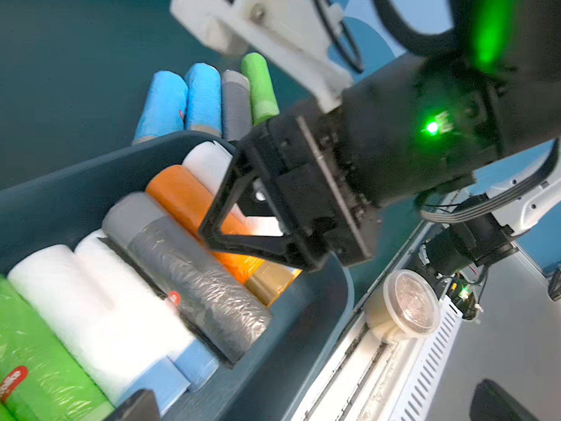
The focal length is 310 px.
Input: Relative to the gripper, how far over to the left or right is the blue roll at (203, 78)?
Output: Left 14.2 cm
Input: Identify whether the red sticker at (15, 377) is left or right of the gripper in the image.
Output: Left
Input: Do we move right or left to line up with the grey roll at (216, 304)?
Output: Left
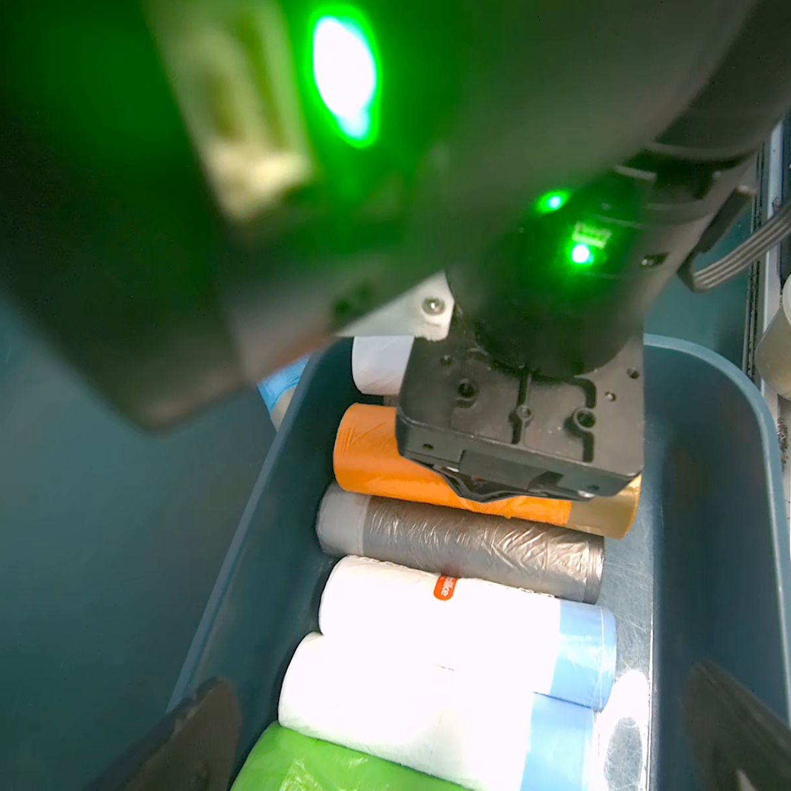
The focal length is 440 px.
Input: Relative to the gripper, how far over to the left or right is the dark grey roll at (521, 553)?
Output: Right 3.5 cm
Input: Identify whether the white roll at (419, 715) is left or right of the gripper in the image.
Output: Left
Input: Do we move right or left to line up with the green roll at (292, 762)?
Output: Left
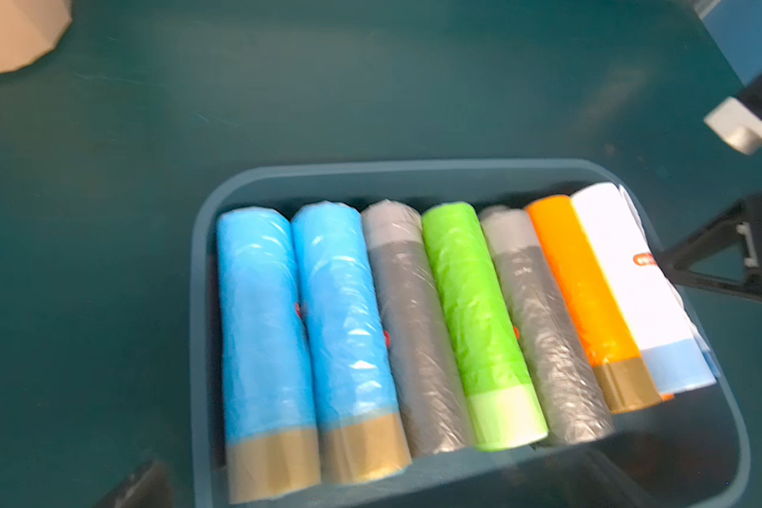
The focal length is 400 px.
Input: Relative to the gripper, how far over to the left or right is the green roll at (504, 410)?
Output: Right 8.1 cm
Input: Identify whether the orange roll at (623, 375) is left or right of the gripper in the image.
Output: Right
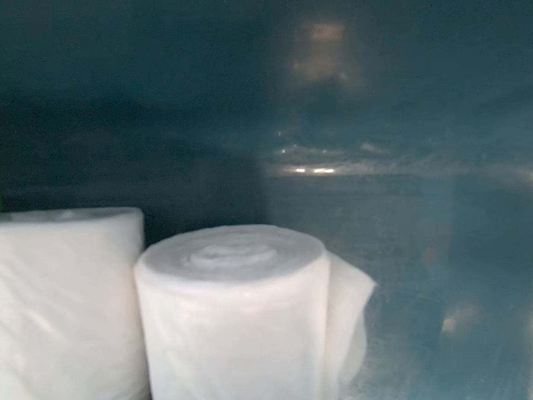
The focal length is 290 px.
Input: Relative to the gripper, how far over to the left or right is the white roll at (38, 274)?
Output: Left 4.4 cm
